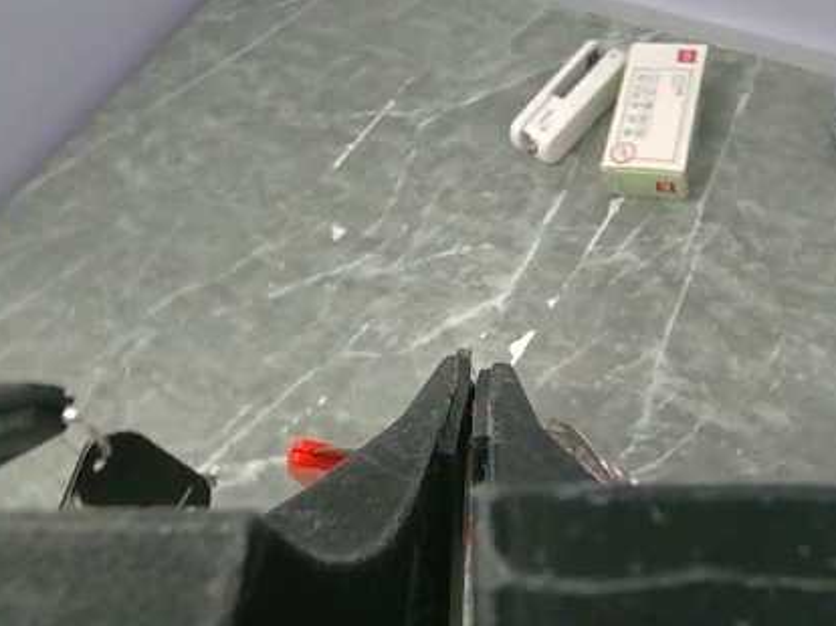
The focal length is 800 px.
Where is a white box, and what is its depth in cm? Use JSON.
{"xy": [653, 124], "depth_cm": 53.2}
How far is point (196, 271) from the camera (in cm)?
61.1
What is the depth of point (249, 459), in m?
0.514
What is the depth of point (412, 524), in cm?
7.4
